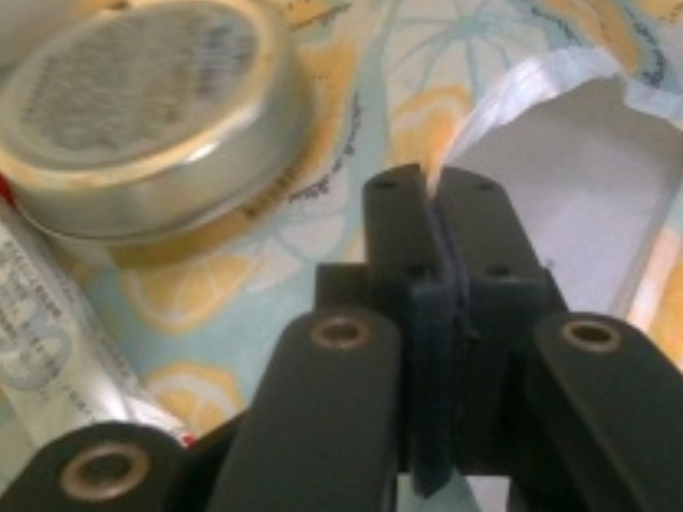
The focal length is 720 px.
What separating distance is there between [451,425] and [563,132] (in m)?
0.156

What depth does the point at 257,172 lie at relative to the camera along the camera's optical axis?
0.179m

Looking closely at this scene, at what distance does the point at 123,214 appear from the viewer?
0.555ft

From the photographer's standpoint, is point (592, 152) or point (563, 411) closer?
point (563, 411)

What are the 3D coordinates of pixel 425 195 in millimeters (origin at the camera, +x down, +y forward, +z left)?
(-9, 111, -13)

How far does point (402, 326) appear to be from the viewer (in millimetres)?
85

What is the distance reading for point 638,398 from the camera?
6.5 centimetres

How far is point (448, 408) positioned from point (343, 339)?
16mm

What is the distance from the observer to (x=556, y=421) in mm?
69

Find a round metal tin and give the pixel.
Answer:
(149, 106)

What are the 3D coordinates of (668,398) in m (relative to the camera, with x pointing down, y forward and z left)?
(0.013, 0.065, -0.031)

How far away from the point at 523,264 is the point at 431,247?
0.012 meters

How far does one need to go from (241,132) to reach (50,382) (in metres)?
0.071

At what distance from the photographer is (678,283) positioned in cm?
20.1

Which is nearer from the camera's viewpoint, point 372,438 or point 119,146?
point 372,438

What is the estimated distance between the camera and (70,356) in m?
0.143

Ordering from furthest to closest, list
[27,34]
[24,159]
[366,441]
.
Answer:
1. [27,34]
2. [24,159]
3. [366,441]

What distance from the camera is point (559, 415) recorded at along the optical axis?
0.068 m
